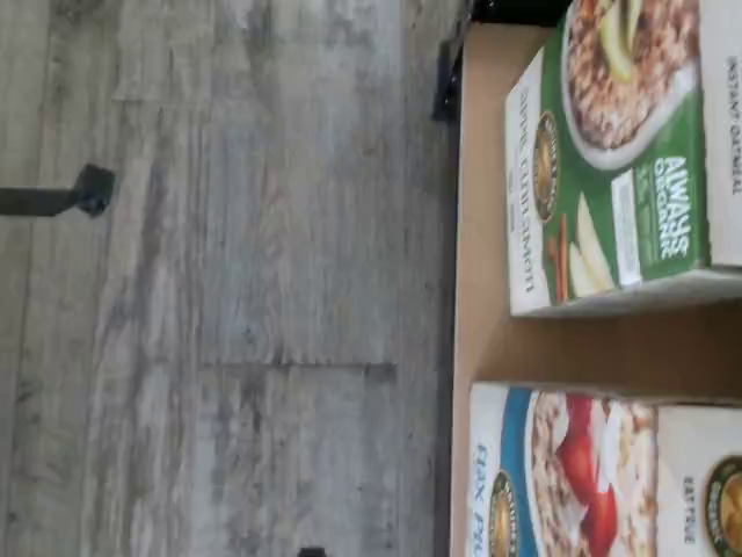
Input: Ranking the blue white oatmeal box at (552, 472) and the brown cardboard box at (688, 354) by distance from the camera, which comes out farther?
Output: The brown cardboard box
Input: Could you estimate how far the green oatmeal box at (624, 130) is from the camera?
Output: 23.6cm
